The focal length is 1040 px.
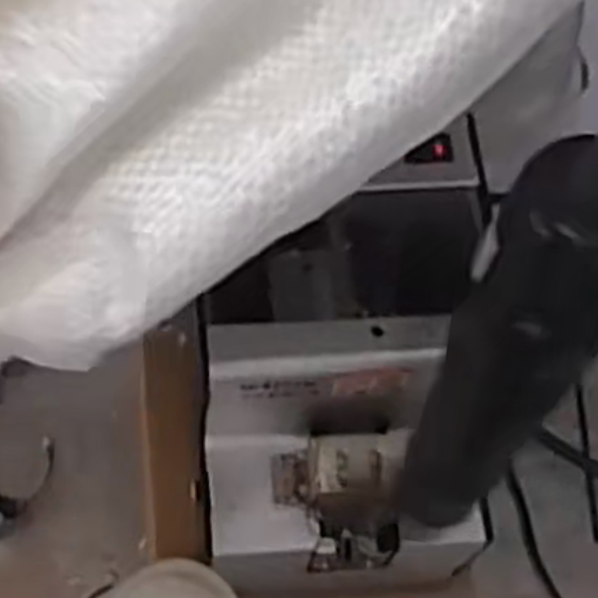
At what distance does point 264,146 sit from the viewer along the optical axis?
21.9 centimetres

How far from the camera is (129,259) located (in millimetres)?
225

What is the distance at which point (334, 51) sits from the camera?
225 millimetres

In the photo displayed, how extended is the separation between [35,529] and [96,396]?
0.271 ft

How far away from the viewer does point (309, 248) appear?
1.581 ft

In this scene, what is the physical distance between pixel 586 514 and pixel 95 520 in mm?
256

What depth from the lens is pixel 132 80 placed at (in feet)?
0.714

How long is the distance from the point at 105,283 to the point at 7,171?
31 mm

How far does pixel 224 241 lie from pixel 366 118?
0.037 meters

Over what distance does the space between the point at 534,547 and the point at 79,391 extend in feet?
0.833

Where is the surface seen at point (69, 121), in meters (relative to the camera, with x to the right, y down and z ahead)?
(-0.048, -0.037, 0.220)

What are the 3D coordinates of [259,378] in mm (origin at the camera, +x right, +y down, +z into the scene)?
(-16, 32, 425)

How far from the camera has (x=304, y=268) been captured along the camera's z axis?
47.9cm

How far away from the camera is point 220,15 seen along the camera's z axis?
219 mm

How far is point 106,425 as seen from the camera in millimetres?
555

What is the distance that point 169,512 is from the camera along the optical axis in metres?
0.518

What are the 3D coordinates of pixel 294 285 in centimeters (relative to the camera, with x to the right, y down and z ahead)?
(-0.3, -0.5, 47.6)
